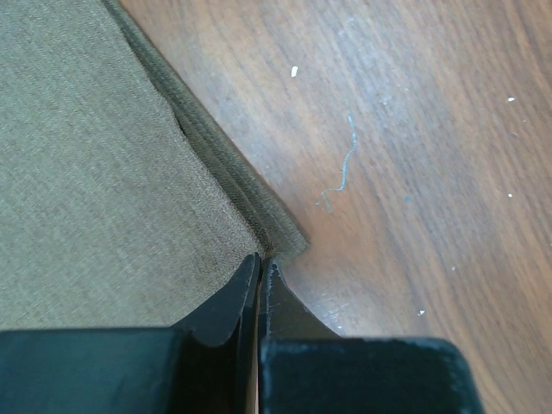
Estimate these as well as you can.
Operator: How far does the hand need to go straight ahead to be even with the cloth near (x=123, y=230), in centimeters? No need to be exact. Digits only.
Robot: 4
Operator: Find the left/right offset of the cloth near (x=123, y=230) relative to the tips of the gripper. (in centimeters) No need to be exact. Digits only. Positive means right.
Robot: -8
